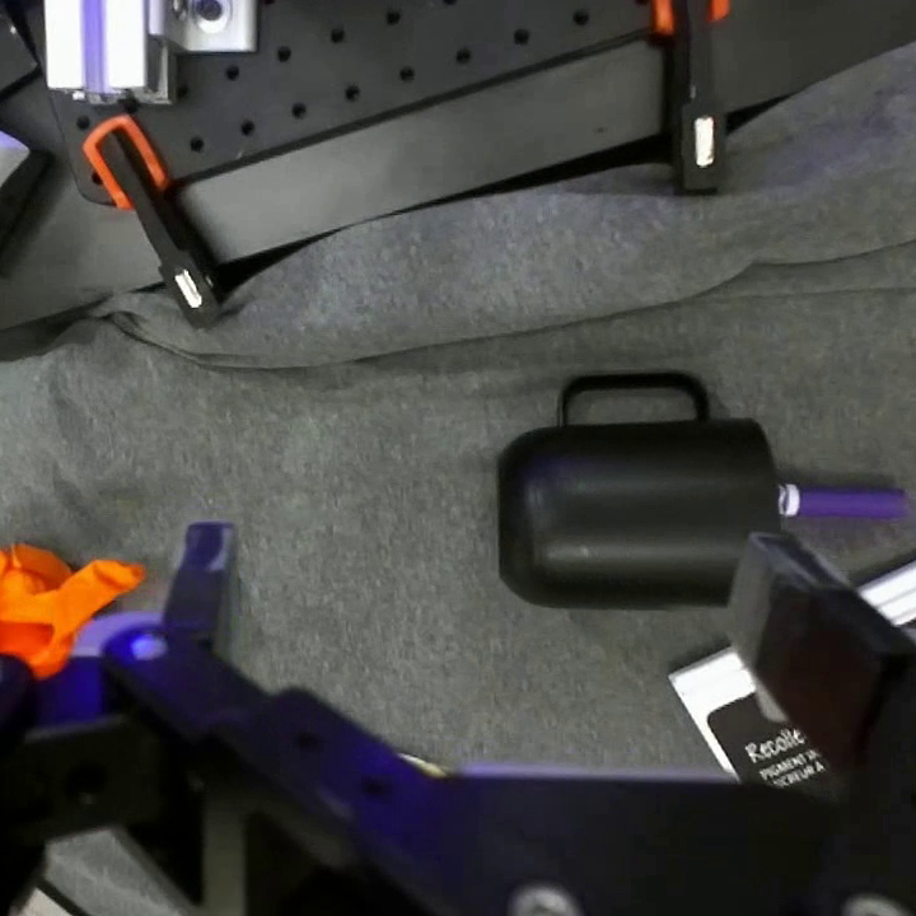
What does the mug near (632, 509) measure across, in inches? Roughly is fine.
Maybe 4 inches.
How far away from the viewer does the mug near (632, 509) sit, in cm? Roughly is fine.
It's 38 centimeters away.
